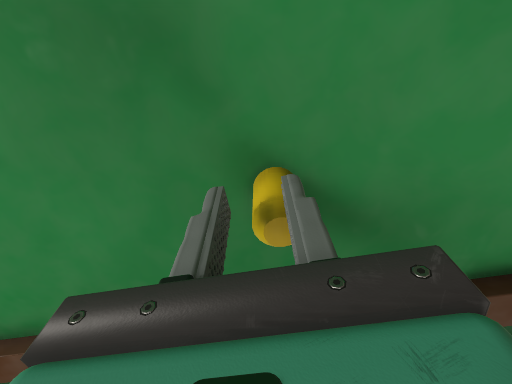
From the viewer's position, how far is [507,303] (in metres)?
0.269

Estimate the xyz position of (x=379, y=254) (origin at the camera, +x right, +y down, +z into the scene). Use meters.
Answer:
(0.034, 0.017, 0.075)

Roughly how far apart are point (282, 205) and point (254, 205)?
2.6cm

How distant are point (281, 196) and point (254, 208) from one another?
0.022m

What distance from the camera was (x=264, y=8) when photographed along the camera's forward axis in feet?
0.593

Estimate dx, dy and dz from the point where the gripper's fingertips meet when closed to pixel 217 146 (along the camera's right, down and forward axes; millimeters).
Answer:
(-31, -39, 59)

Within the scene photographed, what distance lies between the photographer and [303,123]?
21.5 centimetres

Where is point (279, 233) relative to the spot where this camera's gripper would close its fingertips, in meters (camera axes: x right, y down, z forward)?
(0.016, 0.026, 0.016)

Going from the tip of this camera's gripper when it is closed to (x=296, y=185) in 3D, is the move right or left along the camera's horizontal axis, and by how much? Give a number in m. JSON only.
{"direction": "right", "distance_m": 0.022}

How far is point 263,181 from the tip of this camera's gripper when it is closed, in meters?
0.051

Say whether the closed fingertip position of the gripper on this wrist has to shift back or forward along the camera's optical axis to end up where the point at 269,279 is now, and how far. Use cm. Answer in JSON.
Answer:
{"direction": "back", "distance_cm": 9.1}

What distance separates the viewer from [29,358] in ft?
0.217

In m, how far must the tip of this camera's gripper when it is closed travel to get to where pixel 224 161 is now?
0.076

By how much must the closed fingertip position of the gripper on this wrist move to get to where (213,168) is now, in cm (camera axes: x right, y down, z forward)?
(-3.6, -2.2, 6.8)

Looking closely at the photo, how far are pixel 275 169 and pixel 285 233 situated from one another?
0.216ft

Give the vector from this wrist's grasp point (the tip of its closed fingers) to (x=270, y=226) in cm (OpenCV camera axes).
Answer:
(1.0, 2.1, 1.3)

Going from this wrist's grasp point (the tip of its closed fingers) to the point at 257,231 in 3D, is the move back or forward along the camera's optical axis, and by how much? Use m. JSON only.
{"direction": "forward", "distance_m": 0.022}

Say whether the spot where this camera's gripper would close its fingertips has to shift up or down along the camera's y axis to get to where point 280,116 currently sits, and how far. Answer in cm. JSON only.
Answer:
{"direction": "up", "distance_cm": 6.1}

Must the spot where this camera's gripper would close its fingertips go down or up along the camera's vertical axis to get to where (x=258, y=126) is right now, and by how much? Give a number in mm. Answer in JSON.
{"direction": "up", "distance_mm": 54}

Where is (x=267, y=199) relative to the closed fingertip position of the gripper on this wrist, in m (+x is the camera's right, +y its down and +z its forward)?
(0.008, 0.003, 0.020)
